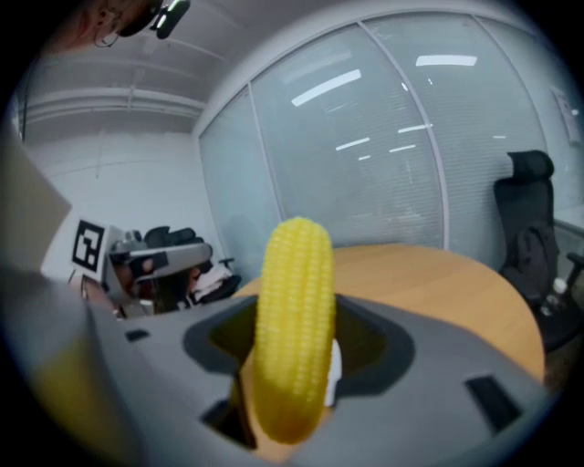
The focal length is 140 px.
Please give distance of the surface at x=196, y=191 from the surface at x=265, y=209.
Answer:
126.9 cm
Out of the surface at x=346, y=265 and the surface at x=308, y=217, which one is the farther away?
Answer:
the surface at x=308, y=217
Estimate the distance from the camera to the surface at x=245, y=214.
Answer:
131.7 cm
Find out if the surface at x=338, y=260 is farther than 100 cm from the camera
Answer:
no
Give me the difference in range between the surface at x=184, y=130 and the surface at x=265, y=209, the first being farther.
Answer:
33.1 cm
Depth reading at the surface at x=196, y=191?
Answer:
164.7 cm
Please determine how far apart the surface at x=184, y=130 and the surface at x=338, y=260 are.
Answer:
268.1 cm
